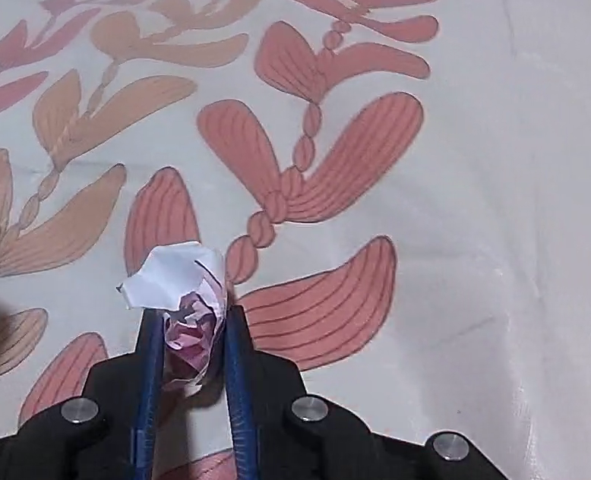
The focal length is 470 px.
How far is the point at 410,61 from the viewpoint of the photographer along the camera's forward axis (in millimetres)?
217

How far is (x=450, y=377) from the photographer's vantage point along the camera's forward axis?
116mm

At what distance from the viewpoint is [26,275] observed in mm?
146

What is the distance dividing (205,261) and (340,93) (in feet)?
0.368

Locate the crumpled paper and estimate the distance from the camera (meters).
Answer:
(182, 295), 0.124 meters

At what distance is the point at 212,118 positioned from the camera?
19.6 centimetres

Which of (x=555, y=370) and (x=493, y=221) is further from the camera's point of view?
(x=493, y=221)

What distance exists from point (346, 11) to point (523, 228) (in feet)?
0.595

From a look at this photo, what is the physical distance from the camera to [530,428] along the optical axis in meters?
0.104

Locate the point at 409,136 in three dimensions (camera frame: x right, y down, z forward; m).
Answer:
(0.047, -0.040, 0.181)

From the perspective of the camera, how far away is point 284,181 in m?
0.168

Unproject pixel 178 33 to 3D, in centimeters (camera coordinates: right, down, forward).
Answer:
(-6.6, -12.4, 25.4)

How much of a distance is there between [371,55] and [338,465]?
203 mm

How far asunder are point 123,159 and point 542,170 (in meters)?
0.171

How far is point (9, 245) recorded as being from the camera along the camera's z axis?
155 millimetres

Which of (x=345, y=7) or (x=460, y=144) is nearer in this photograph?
(x=460, y=144)

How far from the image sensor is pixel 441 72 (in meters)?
0.210
